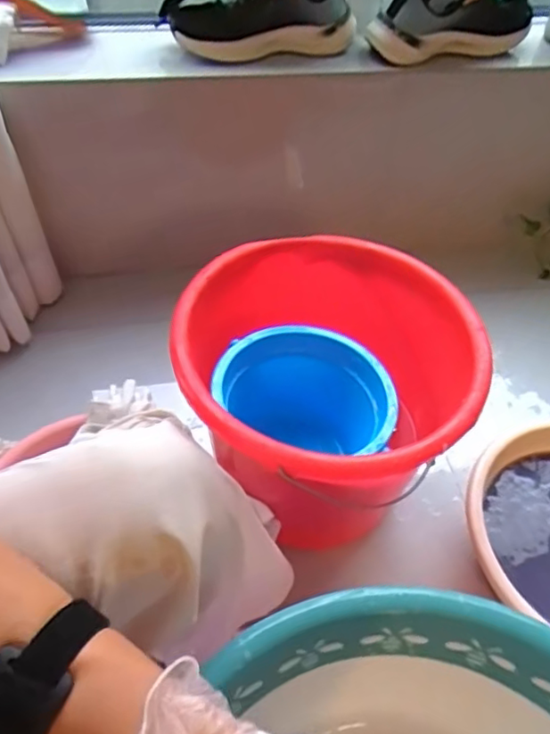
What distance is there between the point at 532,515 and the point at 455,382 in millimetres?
203

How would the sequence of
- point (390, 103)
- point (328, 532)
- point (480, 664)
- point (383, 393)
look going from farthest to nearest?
point (390, 103) → point (328, 532) → point (383, 393) → point (480, 664)

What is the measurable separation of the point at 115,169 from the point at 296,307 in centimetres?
43.9

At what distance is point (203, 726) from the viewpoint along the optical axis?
251 mm

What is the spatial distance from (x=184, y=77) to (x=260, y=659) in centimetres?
78.0

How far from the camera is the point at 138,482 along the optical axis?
1.057 feet

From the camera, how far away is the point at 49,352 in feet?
3.31

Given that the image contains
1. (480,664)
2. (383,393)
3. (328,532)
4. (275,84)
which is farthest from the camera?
(275,84)

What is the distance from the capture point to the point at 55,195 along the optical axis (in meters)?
1.02

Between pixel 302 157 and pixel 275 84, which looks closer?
pixel 275 84

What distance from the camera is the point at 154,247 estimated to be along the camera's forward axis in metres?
1.16

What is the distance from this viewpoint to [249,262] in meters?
0.75

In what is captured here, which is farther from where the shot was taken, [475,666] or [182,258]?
[182,258]

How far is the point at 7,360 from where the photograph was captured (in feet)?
3.27

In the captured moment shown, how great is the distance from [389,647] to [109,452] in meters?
0.23

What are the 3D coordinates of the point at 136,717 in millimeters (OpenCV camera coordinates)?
(-59, 149, 251)

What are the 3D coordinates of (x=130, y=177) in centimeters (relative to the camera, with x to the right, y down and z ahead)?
(-24.9, -32.6, 102.8)

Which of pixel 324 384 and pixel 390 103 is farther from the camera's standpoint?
pixel 390 103

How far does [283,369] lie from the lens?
29.37 inches

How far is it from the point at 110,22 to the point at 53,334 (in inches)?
19.24

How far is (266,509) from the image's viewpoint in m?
0.67

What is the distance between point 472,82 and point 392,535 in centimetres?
76.6

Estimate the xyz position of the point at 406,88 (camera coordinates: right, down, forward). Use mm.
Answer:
(220, -467, 1001)
